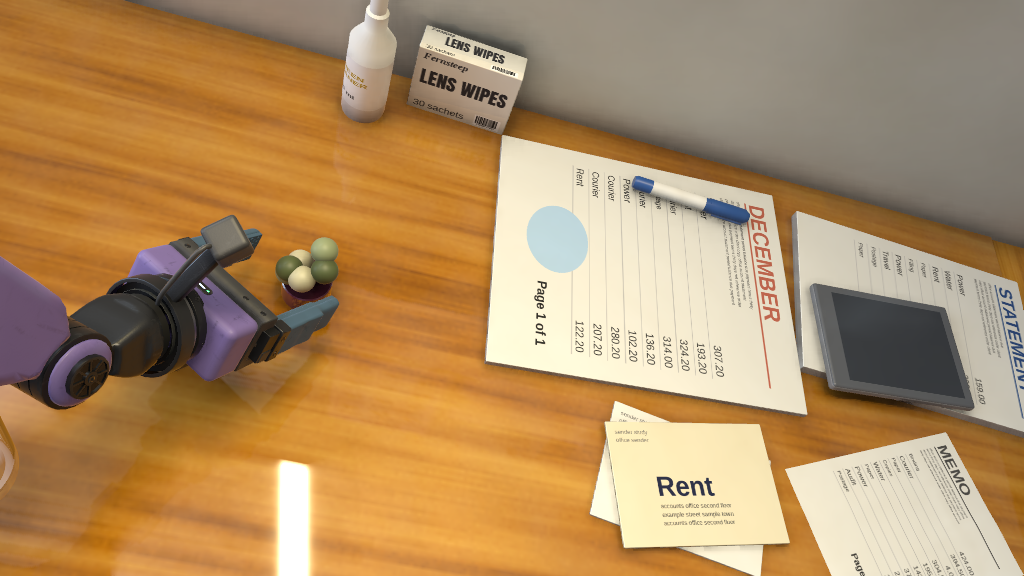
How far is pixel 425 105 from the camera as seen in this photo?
87.6 cm

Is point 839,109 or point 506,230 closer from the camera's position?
point 506,230

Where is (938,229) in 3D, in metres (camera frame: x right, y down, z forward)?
(0.535, -0.073, 1.010)

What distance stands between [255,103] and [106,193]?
17.6cm

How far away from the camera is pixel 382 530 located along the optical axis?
25.20 inches

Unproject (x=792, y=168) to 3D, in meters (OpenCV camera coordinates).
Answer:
(0.335, -0.143, 0.962)

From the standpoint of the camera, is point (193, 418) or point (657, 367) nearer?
point (193, 418)

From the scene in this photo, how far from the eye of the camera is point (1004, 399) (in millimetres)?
874

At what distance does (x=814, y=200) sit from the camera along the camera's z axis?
0.976 meters

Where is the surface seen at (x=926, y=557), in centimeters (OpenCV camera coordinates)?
(39.1, 25.4, 76.0)

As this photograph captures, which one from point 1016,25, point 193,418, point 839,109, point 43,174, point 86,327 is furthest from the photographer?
point 839,109

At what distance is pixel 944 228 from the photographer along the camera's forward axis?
101.4cm

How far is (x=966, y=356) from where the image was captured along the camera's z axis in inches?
35.13

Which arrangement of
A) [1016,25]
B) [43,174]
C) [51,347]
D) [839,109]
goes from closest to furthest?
[51,347] → [43,174] → [1016,25] → [839,109]

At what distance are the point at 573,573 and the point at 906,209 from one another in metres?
0.648

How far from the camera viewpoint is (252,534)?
2.011 ft

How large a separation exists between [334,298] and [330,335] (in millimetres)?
58

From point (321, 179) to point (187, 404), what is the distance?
261mm

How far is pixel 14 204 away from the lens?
69.9 cm

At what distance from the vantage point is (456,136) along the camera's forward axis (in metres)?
0.876

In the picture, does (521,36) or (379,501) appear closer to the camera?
(379,501)

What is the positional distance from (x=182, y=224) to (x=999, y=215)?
3.084ft

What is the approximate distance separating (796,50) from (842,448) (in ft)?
1.324
